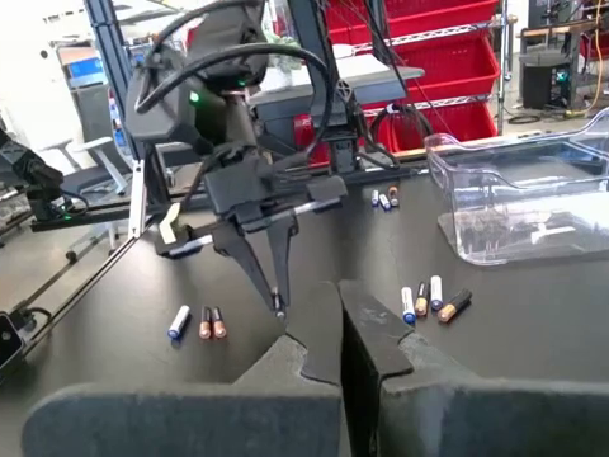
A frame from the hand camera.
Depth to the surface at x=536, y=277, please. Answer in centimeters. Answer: The camera is 39.2 cm from the surface at x=536, y=277.
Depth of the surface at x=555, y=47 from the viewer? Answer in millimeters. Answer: Its depth is about 3899 mm.
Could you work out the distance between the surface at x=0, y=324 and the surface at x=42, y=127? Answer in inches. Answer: I'd say 162.1 in.
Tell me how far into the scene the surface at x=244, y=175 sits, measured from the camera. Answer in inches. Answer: Close to 13.3 in.
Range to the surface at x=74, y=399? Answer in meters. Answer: 0.035 m or so.
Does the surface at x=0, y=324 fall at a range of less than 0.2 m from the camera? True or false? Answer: false
